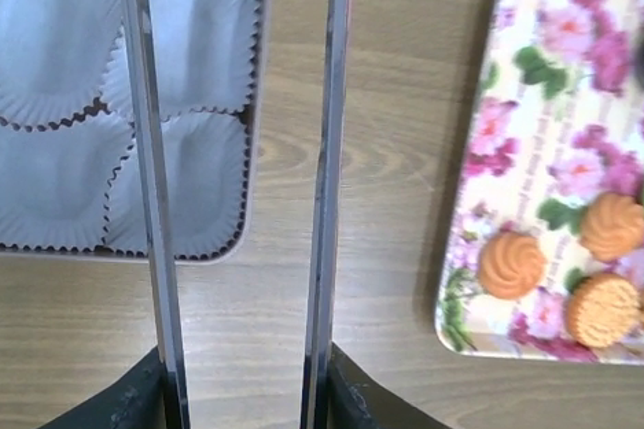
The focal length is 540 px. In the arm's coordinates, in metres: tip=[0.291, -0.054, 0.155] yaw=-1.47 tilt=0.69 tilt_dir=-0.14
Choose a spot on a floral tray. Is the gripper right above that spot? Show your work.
Floral tray: at (566, 130)
Going straight down, the gripper lands at: (195, 264)
Offset right in the picture ≈ 0.219 m
Offset up in the picture ≈ 0.073 m
Picture right, in the arm's axes = (cos(yaw), sin(yaw)) = (cos(-1.47), sin(-1.47)) = (0.101, -0.995)
Picture up, in the arm's axes = (-sin(yaw), cos(yaw)) = (0.995, 0.101)
Move = offset right × picture right + offset up × picture up = 0.219 × (0.101, -0.995) + 0.073 × (0.995, 0.101) = (0.095, -0.211) m
Goal = tip + move = (0.291, -0.054) + (0.095, -0.211) = (0.386, -0.265) m
Length of the move = √(0.095² + (-0.211)²) = 0.231 m
Lined up (within 0.02 m)? 0.231 ≥ 0.02, so no
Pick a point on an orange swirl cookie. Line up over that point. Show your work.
Orange swirl cookie: at (511, 261)
Going straight down, the gripper lands at: (195, 264)
Offset right in the picture ≈ 0.185 m
Offset up in the picture ≈ -0.003 m
Picture right, in the arm's axes = (cos(yaw), sin(yaw)) = (cos(-1.47), sin(-1.47)) = (0.101, -0.995)
Picture up, in the arm's axes = (-sin(yaw), cos(yaw)) = (0.995, 0.101)
Move = offset right × picture right + offset up × picture up = 0.185 × (0.101, -0.995) + (-0.003) × (0.995, 0.101) = (0.016, -0.184) m
Goal = tip + move = (0.291, -0.054) + (0.016, -0.184) = (0.307, -0.238) m
Length of the move = √(0.016² + (-0.184)²) = 0.185 m
Already lined up (within 0.02 m)? 0.185 ≥ 0.02, so no
